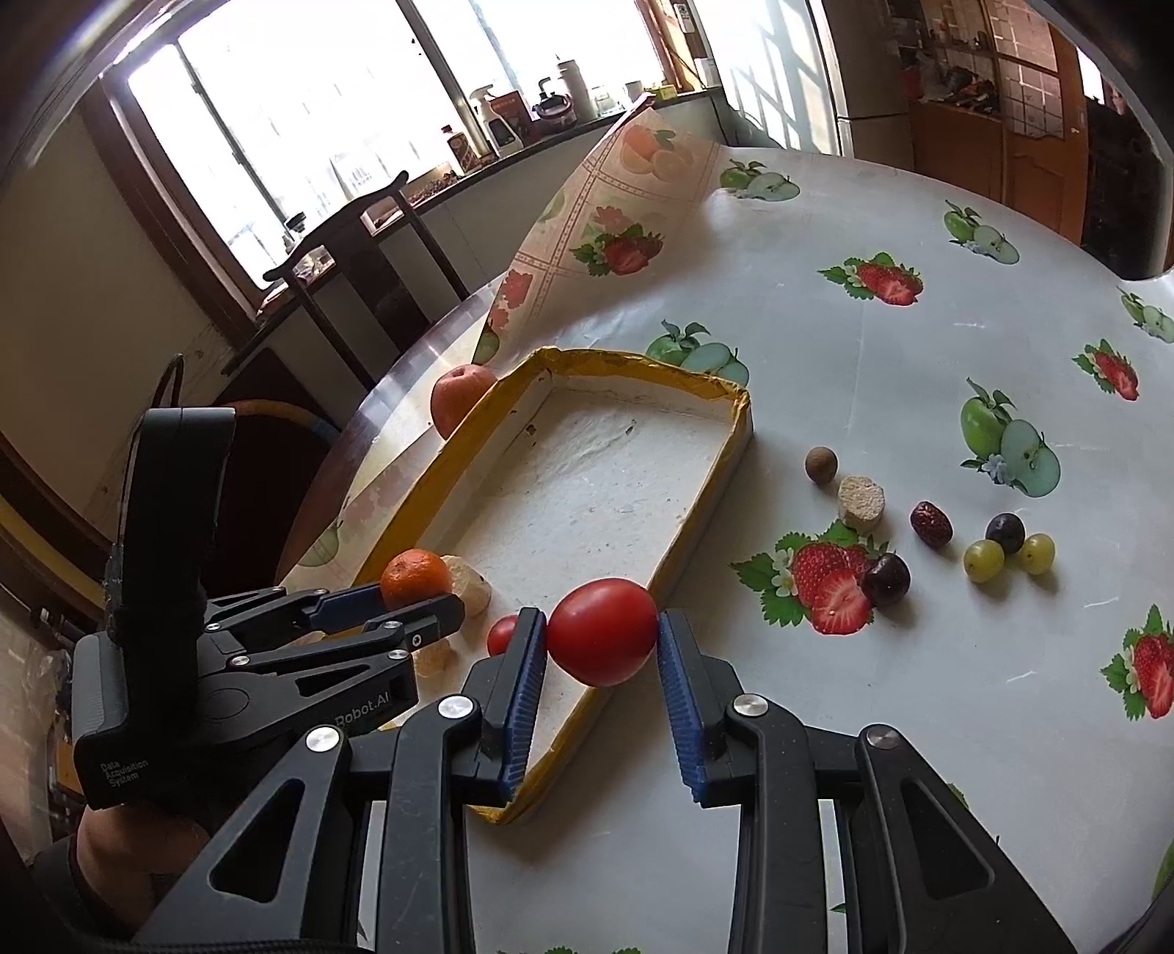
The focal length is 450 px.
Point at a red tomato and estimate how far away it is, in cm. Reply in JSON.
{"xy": [601, 630], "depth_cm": 11.6}
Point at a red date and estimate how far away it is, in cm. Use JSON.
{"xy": [931, 523], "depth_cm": 20.7}
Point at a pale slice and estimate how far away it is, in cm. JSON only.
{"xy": [861, 501], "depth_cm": 23.1}
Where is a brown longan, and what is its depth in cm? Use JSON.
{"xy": [821, 464], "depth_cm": 25.0}
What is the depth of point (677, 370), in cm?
30.6
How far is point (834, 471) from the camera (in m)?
0.251
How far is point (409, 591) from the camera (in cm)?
19.3
